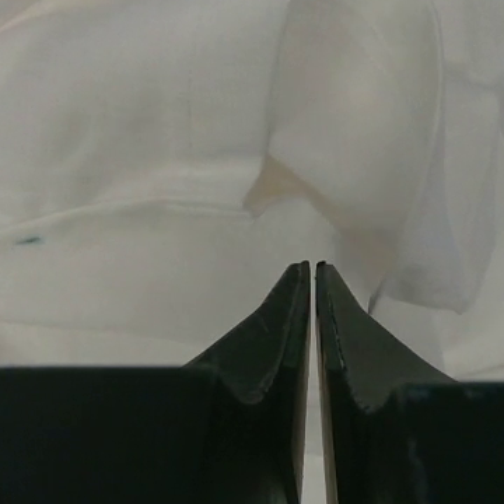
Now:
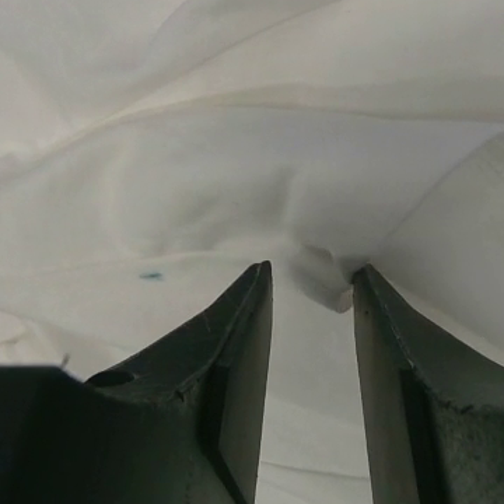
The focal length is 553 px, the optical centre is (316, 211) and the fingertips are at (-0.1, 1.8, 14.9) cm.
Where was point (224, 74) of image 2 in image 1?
out of view
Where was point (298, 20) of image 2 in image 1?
out of view
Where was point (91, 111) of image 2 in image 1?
out of view
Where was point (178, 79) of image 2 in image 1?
[29, 6]
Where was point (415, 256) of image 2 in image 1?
[297, 168]
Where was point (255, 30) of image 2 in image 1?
out of view
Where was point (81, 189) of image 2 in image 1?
out of view
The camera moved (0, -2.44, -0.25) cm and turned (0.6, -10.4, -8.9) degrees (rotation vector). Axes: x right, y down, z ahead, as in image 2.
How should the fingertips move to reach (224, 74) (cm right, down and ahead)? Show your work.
Match in image 1: out of view, so can't triangulate
Depth ~ 16.0 cm
Right of the camera = (x - centre x) * depth / focal length = (224 - 316) * 16.0 / 553 = -2.7 cm
Down from the camera = (y - centre y) * depth / focal length = (74 - 211) * 16.0 / 553 = -4.0 cm
Offset = (right, down, depth) - fingertips = (-2.7, -4.0, 16.0) - (-0.1, 1.8, 14.9) = (-2.6, -5.8, 1.1) cm
Would the fingertips close on that exact spot? no
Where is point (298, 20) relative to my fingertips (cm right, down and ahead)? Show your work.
Match in image 1: out of view, so can't triangulate
Depth ~ 14.9 cm
Right of the camera = (x - centre x) * depth / focal length = (298 - 316) * 14.9 / 553 = -0.5 cm
Down from the camera = (y - centre y) * depth / focal length = (20 - 211) * 14.9 / 553 = -5.1 cm
Offset = (right, down, depth) - fingertips = (-0.5, -5.1, 14.9) - (-0.1, 1.8, 14.9) = (-0.4, -6.9, 0.0) cm
Would the fingertips close on that exact spot? no
